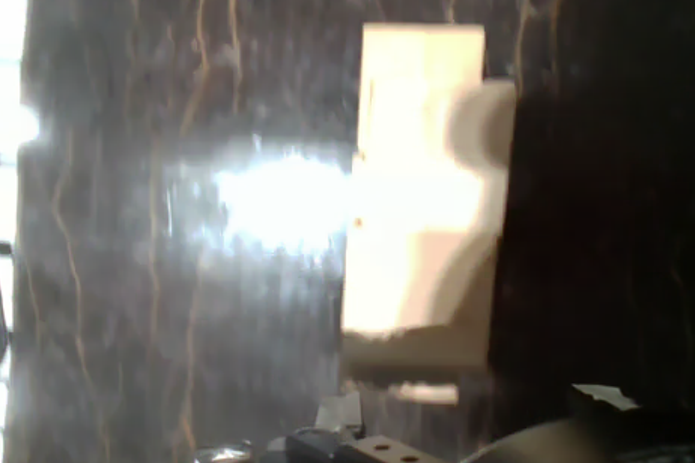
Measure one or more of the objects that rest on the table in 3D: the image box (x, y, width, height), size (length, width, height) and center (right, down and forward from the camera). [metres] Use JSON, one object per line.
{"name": "beige cardboard box", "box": [341, 24, 175, 361], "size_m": [0.129, 0.051, 0.098], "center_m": [0.028, -0.016, 0.274]}

